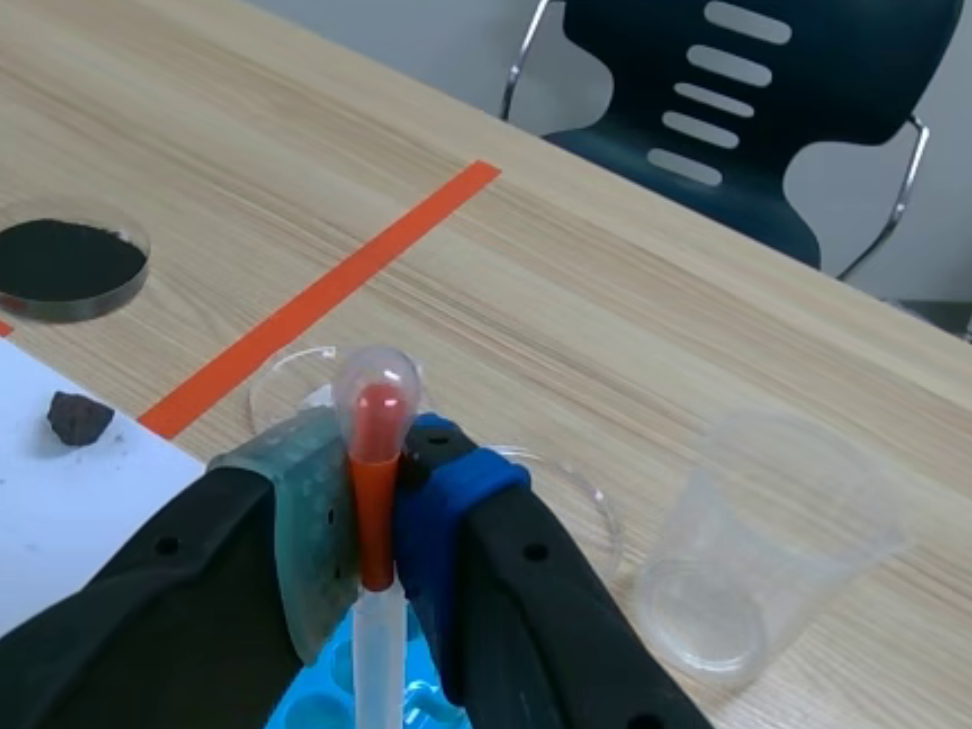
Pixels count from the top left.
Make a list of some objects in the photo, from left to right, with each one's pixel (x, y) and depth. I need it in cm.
1. black rock: [79, 421]; 37.6 cm
2. clear petri dish: [295, 381]; 43.6 cm
3. clear petri dish: [581, 507]; 41.9 cm
4. clear petri dish: [694, 610]; 34.6 cm
5. clear plastic cup: [779, 514]; 35.3 cm

